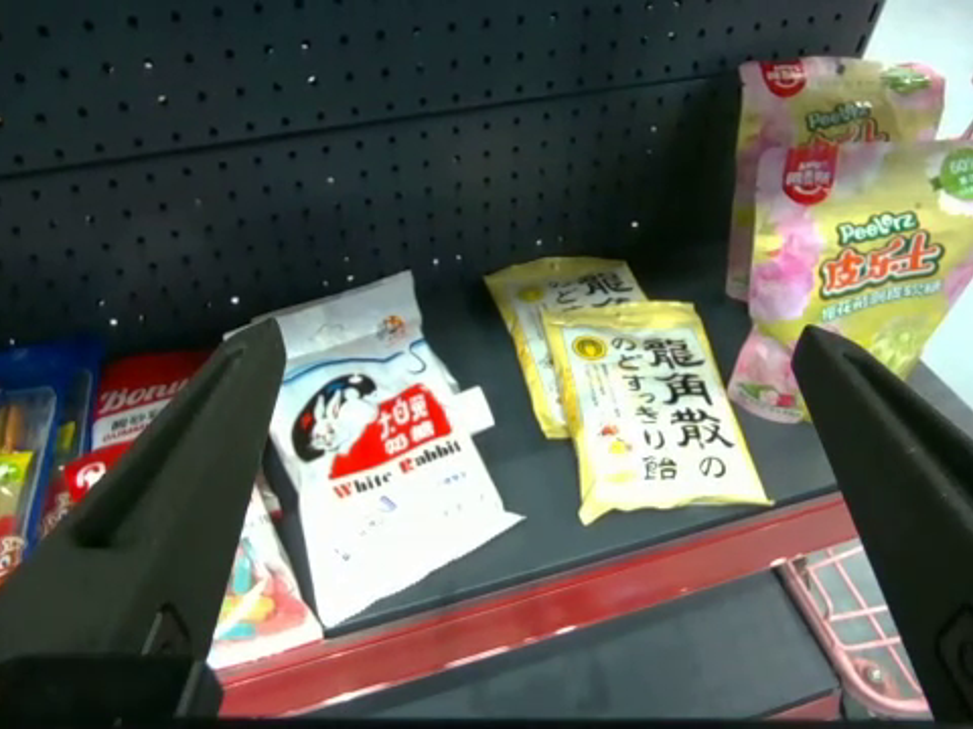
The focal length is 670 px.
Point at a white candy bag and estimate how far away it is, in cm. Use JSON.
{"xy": [402, 507], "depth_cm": 41.9}
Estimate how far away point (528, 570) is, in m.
0.421
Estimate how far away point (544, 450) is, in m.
0.481
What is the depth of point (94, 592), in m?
0.072
